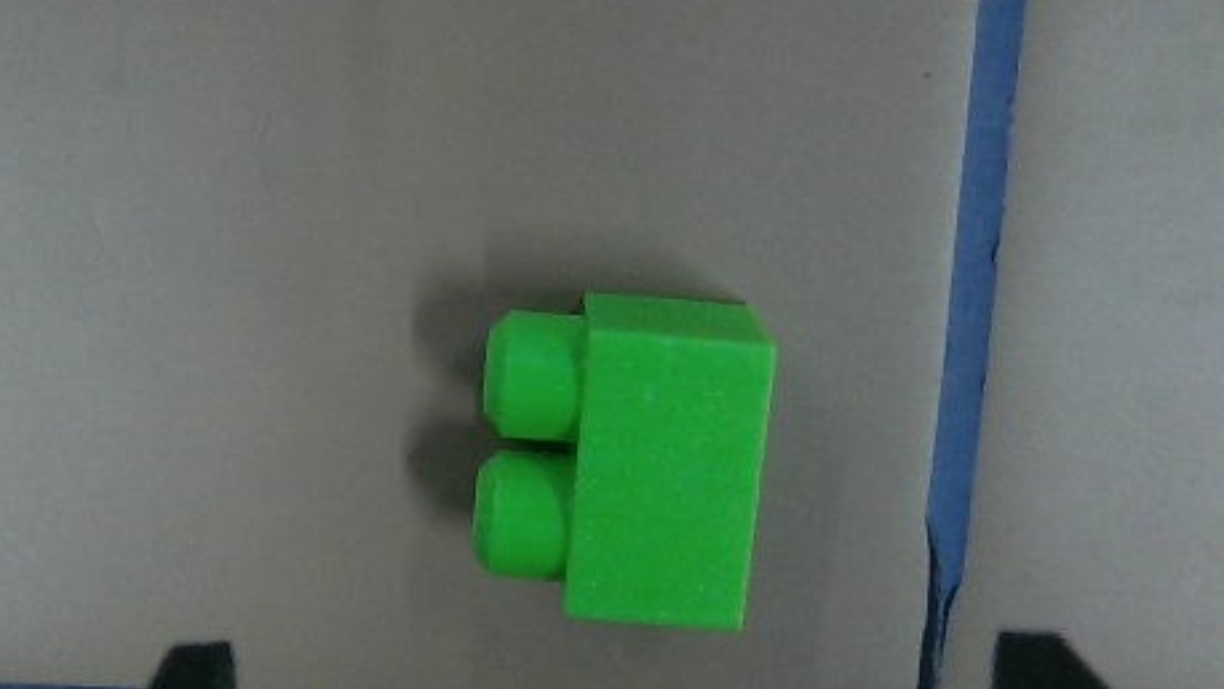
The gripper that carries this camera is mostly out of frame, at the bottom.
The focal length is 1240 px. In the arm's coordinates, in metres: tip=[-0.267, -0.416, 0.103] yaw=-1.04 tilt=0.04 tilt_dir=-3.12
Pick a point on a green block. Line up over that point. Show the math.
Green block: at (637, 463)
Spot straight below the gripper: (585, 440)
Gap right in the picture ≈ 0.010 m
Gap up in the picture ≈ -0.005 m
Picture right, in the arm's axes = (cos(yaw), sin(yaw)) = (cos(-1.04), sin(-1.04)) = (0.506, -0.862)
Picture up, in the arm's axes = (-sin(yaw), cos(yaw)) = (0.862, 0.506)
Move = gap right × picture right + gap up × picture up = 0.010 × (0.506, -0.862) + (-0.005) × (0.862, 0.506) = (0.001, -0.011) m
New position = tip + move = (-0.267, -0.416) + (0.001, -0.011) = (-0.266, -0.427) m
Distance to move = √(0.001² + (-0.011)²) = 0.011 m
Lined up before moving (within 0.02 m)? 0.011 < 0.02, so yes
